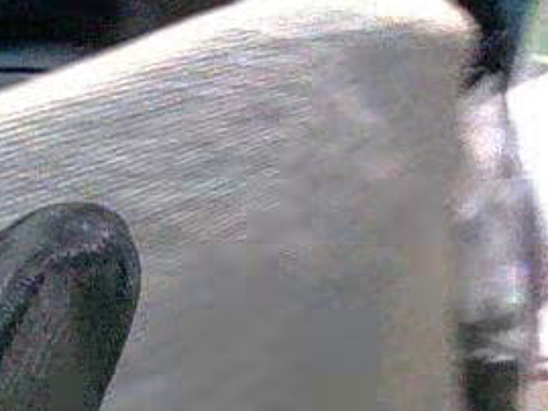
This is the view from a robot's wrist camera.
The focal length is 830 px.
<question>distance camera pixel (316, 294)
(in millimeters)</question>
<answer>246</answer>
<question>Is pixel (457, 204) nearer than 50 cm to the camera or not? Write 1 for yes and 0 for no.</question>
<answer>1</answer>
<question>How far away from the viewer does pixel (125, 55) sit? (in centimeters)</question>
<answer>19.4</answer>
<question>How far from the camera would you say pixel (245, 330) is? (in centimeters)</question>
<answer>22.4</answer>
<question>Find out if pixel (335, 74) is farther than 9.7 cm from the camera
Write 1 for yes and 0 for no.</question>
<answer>1</answer>
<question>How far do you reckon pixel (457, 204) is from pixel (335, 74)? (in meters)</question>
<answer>0.090</answer>
